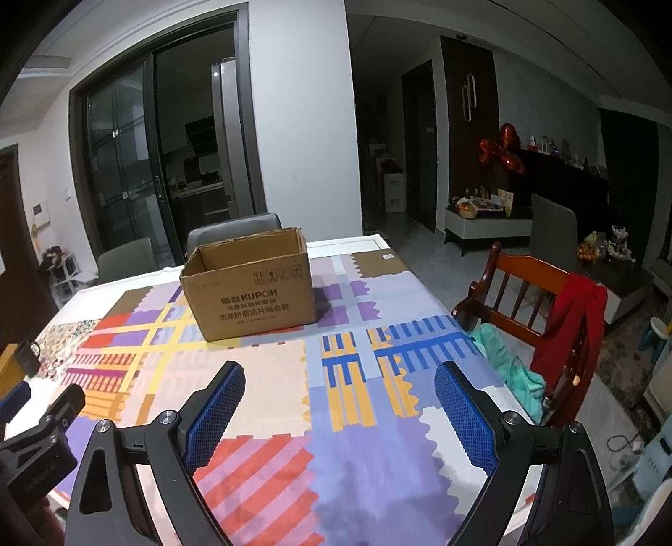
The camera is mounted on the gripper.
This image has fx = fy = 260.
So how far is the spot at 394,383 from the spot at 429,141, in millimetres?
3048 mm.
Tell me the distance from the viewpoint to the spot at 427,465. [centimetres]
24.7 cm.
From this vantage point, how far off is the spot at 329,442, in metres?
0.290 m.
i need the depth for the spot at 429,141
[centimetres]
255.8 cm.
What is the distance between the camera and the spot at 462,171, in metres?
2.255 m.
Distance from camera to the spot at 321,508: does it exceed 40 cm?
No.
